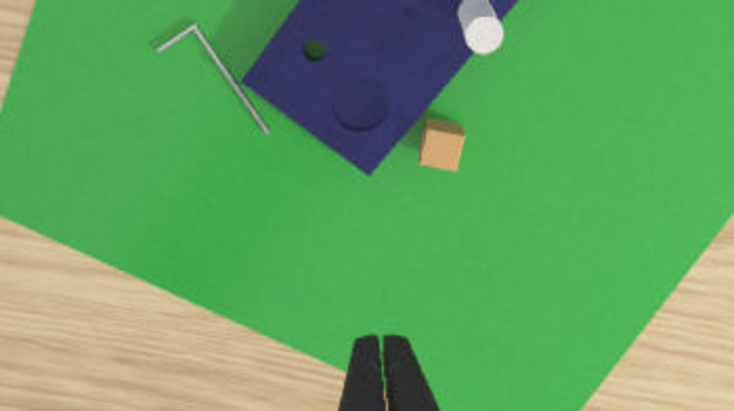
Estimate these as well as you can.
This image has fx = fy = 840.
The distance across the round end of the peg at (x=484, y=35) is 0.7 inches.
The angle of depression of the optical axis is 67°.
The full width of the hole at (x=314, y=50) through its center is 0.5 inches.
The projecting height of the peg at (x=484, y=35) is 2.2 inches.
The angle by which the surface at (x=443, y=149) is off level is 0°.
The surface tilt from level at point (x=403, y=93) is 0°.
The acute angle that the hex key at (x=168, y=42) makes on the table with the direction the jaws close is 58°.
